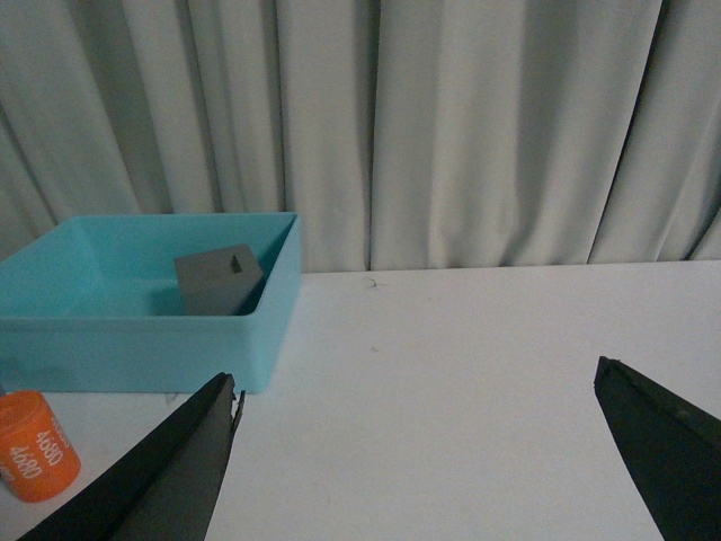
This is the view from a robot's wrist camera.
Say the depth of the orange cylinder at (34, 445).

335mm

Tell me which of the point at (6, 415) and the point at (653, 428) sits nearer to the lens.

The point at (653, 428)

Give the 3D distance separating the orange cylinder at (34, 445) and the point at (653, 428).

405mm

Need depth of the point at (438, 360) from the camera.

492mm

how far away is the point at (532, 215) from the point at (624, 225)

128mm

